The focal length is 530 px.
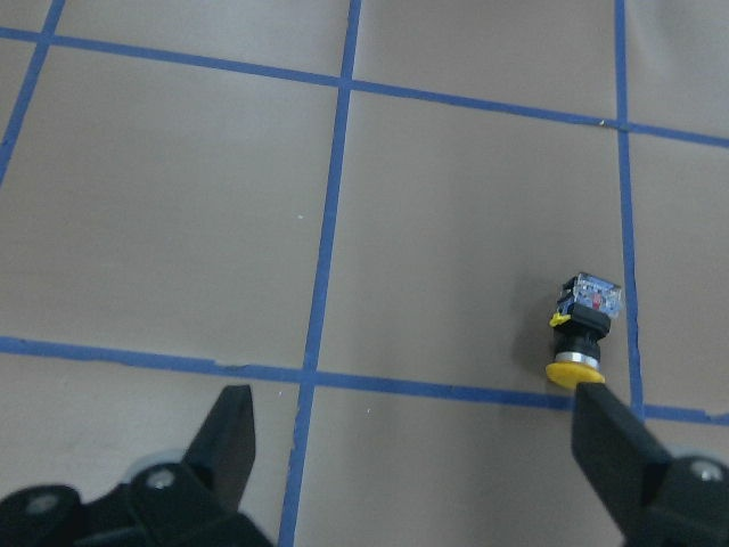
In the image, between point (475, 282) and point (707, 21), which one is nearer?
point (475, 282)

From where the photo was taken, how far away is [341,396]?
36.4cm

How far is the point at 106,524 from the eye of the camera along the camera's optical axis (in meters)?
0.096

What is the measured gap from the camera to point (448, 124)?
0.440m

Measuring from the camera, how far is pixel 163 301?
14.51 inches

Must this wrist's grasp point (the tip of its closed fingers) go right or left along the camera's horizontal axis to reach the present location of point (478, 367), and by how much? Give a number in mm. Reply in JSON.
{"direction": "right", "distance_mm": 64}

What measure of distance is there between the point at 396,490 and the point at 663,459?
0.877 feet

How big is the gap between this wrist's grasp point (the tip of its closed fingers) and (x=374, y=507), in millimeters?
218

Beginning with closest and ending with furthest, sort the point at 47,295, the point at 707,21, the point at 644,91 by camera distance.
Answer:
the point at 47,295, the point at 644,91, the point at 707,21

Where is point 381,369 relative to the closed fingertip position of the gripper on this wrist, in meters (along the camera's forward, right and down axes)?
(0.213, -0.006, 0.030)

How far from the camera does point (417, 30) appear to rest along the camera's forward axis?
465mm

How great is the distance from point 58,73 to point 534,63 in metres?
0.392

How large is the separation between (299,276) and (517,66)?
0.269m

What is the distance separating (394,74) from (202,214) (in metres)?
0.198

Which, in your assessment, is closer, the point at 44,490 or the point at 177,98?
the point at 44,490

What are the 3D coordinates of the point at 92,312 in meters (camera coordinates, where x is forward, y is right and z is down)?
(0.360, -0.190, 0.028)

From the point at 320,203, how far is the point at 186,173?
0.103 m

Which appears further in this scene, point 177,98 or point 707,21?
point 707,21

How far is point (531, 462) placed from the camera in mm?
366

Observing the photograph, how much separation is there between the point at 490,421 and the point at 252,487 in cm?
16.5

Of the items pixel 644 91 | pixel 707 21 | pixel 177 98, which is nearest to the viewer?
pixel 177 98

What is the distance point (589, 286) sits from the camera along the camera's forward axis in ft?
1.251

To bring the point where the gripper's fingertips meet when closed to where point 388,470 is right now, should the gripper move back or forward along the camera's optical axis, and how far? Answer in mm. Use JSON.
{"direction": "forward", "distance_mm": 194}

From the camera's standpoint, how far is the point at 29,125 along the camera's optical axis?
0.395 m

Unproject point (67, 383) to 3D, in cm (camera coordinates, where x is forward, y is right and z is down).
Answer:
(34.5, -19.9, 7.2)

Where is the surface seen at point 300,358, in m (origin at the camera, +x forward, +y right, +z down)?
(0.368, -0.051, 0.060)

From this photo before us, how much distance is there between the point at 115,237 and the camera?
1.240 ft
